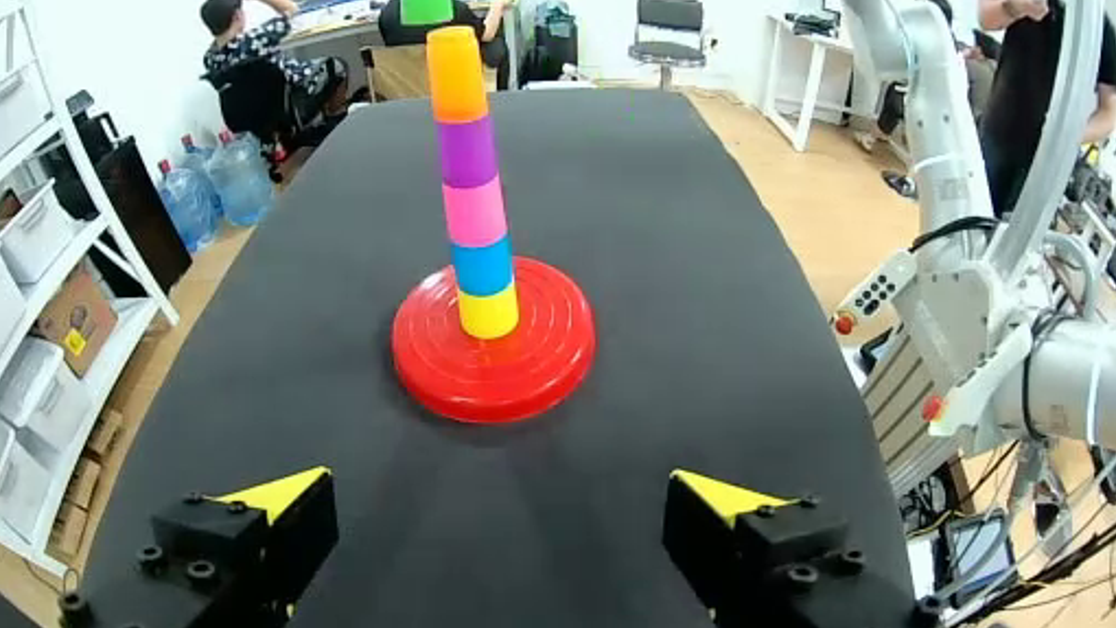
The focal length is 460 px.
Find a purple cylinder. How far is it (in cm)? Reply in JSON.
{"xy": [465, 145], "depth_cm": 26.3}
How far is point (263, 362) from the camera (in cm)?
40.0
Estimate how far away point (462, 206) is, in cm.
29.2
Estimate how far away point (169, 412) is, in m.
0.360
